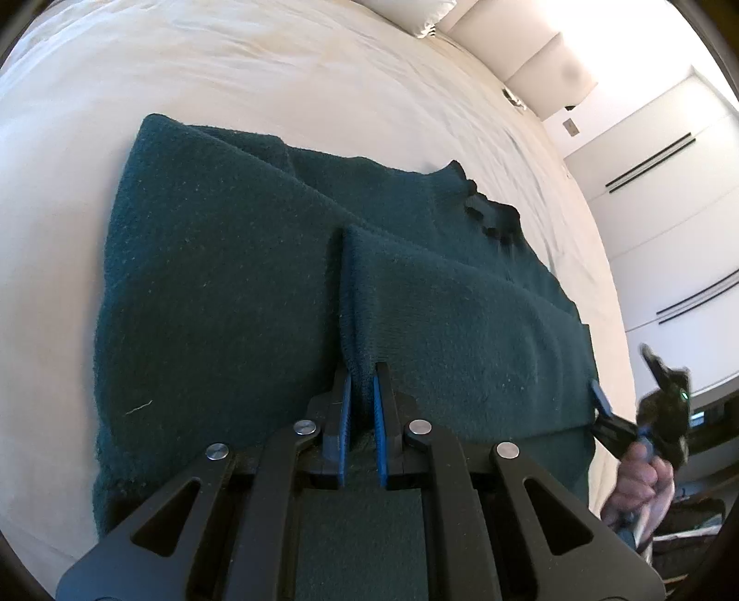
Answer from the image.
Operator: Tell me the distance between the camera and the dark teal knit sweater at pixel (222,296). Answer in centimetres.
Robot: 11.9 cm
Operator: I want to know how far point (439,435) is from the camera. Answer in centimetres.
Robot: 7.6 cm
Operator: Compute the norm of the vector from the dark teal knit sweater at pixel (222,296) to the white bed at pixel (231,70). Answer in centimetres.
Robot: 21.3 cm
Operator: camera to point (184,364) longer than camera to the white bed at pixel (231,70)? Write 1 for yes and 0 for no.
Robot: 0
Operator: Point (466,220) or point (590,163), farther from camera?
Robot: point (590,163)
